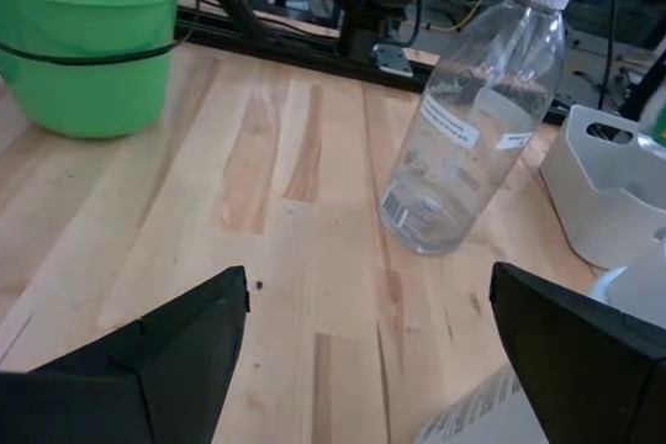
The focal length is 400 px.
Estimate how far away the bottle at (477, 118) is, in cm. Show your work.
Physical size ≈ 7.7 cm
Endpoints: (424, 88), (524, 145)
Size in the image = √((524 - 424)² + (145 - 88)²) = 115 px
Distance = focal length × physical size / size in the image = 400 × 7.7 / 115 = 26.8 cm
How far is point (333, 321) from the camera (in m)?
0.276
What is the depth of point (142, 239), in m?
0.286
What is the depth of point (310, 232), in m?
0.331
